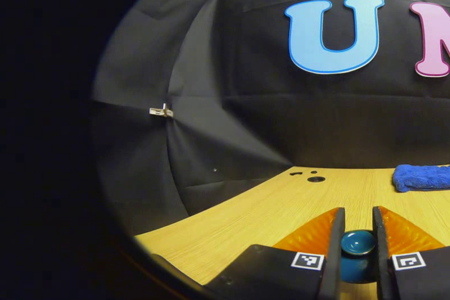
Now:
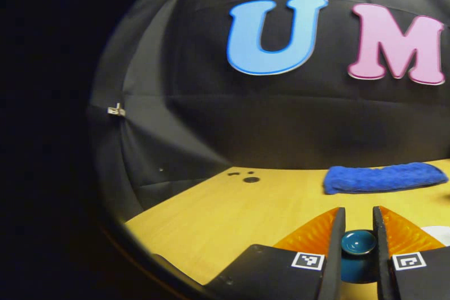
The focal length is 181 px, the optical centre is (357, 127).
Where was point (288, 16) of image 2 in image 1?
[347, 15]
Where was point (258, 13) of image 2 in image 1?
[316, 13]
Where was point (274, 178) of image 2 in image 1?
[340, 177]
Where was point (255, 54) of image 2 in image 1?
[319, 53]
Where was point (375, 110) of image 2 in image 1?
[442, 107]
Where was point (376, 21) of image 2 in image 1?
[435, 19]
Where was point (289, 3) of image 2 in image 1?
[346, 2]
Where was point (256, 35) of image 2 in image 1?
[318, 34]
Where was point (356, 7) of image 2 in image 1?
[413, 6]
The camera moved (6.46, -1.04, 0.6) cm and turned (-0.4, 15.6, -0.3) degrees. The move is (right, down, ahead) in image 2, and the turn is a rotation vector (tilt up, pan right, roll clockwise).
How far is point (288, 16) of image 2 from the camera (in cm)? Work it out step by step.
In image 1: (347, 15)
Lens distortion: too large to triangulate
Estimated depth ≈ 46.5 cm
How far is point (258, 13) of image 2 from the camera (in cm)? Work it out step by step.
In image 1: (316, 13)
Lens distortion: too large to triangulate
Estimated depth ≈ 43.1 cm
